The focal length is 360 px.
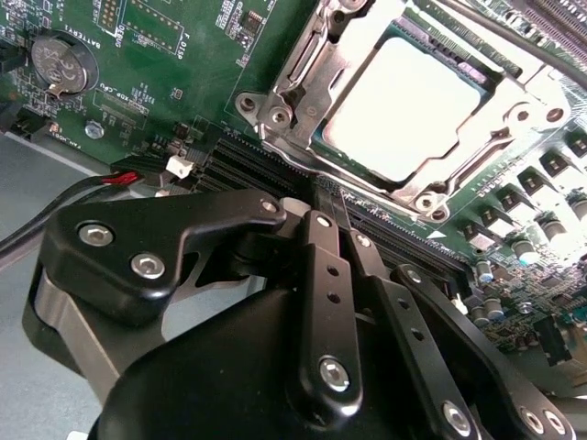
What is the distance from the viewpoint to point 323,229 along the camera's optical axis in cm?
11.6

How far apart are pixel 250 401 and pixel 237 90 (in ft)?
0.358

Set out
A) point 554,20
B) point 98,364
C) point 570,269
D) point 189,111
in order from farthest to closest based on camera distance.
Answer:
1. point 570,269
2. point 189,111
3. point 554,20
4. point 98,364

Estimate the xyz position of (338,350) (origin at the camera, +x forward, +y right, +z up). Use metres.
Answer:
(0.069, 0.009, -0.025)

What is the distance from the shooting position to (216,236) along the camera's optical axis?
98 mm

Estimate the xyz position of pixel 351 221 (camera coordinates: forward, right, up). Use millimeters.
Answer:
(165, 27, -2)

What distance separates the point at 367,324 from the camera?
3.55 inches

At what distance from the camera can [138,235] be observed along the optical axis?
0.259ft

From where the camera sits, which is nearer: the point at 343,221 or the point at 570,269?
the point at 343,221

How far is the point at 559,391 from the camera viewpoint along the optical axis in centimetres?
18.9

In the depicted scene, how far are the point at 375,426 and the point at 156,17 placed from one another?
135 mm

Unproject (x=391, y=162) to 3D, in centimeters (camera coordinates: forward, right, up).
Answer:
(13.7, 3.7, 2.1)

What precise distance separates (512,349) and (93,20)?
270 millimetres

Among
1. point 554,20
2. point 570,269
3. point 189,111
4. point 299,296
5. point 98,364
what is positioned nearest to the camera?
point 98,364

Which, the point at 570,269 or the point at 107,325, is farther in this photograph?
the point at 570,269

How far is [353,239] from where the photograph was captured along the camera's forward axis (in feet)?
0.407

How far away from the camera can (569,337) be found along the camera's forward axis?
0.634 ft

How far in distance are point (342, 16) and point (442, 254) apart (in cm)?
11.6

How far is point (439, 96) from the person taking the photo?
11.8cm

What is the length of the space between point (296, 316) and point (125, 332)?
0.113 feet

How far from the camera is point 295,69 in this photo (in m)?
0.121

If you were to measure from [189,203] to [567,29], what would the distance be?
0.399ft

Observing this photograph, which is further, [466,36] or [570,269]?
[570,269]
